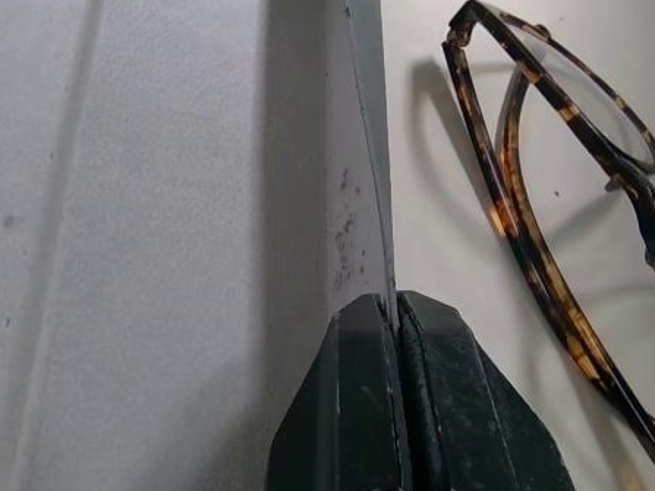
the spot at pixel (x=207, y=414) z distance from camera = 9.8 cm
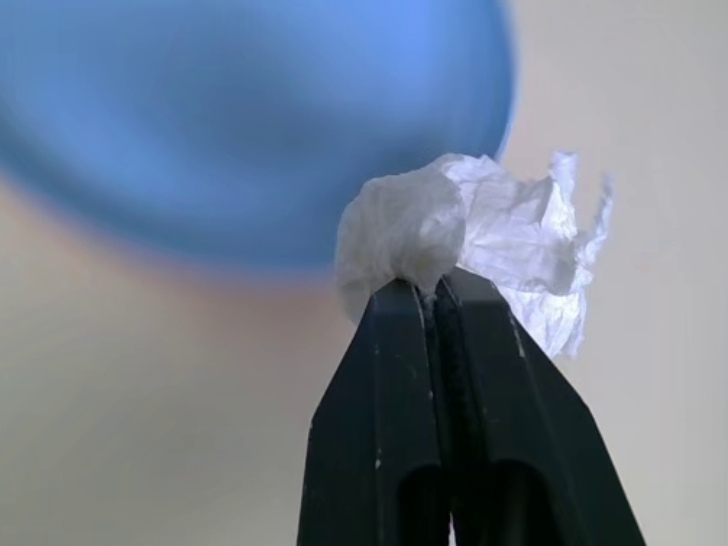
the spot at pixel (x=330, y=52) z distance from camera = 21.9 cm
